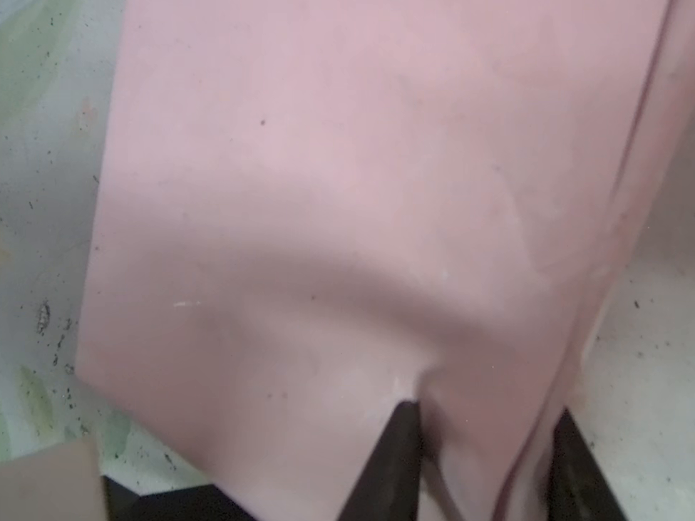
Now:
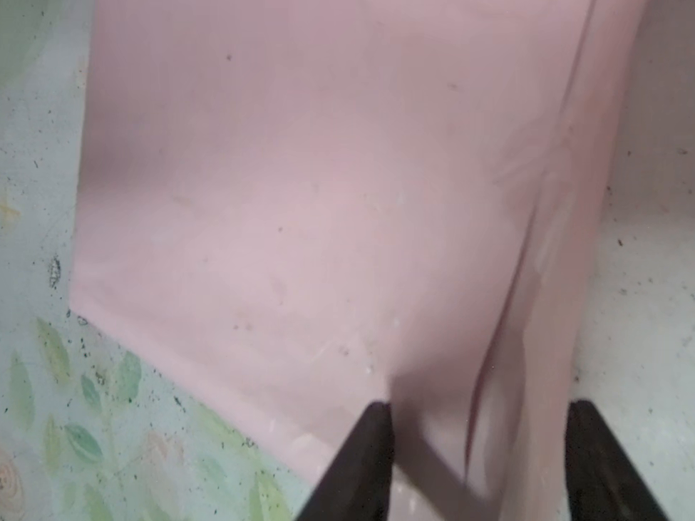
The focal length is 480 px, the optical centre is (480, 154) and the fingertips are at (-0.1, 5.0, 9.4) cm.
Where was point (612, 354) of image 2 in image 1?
[629, 419]
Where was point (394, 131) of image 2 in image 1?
[427, 208]
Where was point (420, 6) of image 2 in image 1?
[457, 83]
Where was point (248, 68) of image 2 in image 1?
[281, 133]
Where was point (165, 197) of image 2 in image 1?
[187, 262]
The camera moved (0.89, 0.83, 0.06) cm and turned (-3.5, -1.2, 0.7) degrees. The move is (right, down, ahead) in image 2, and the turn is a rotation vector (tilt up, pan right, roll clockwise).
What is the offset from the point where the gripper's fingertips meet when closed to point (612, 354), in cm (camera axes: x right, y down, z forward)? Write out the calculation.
Same point in image 1: (629, 419)
Lens distortion: small, but non-square pixels can throw off triangulation
Depth ≈ 15.5 cm
Right of the camera ≈ 4.3 cm
Down from the camera ≈ 6.0 cm
Offset = (right, down, depth) − fingertips = (4.3, 6.0, 15.5) − (-0.1, 5.0, 9.4) = (4.4, 1.0, 6.1) cm
If I closed now, would that point be between the fingertips? no
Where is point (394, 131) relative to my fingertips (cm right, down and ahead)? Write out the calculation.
Same point in image 1: (427, 208)
Lens distortion: small, but non-square pixels can throw off triangulation
Depth ≈ 8.8 cm
Right of the camera = (x − centre x) × depth / focal length = (394 − 480) × 8.8 / 480 = -1.6 cm
Down from the camera = (y − centre y) × depth / focal length = (131 − 154) × 8.8 / 480 = -0.4 cm
Offset = (right, down, depth) − fingertips = (-1.6, -0.4, 8.8) − (-0.1, 5.0, 9.4) = (-1.5, -5.4, -0.6) cm
If I closed now, would that point be between the fingertips? no
